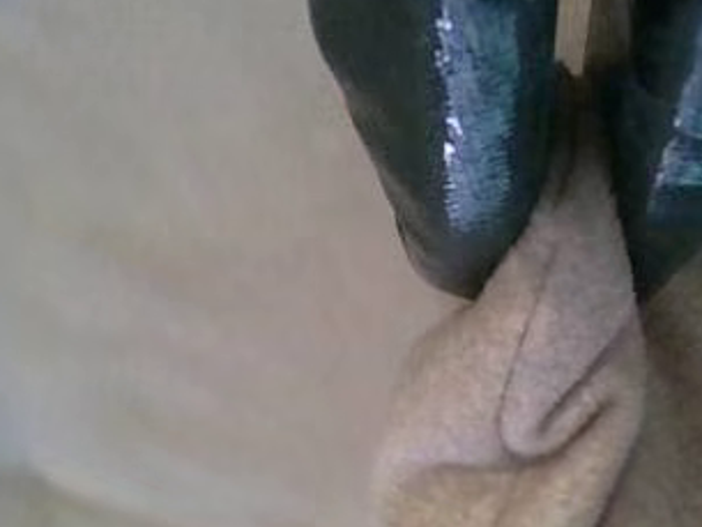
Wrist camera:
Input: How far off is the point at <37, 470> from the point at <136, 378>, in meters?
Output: 0.119 meters
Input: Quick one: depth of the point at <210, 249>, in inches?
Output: 12.8 inches
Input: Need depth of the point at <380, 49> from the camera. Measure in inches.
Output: 2.5 inches
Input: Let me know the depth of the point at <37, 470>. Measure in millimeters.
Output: 463 millimeters
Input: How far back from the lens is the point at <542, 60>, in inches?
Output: 2.4 inches
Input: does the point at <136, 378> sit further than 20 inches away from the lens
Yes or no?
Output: no
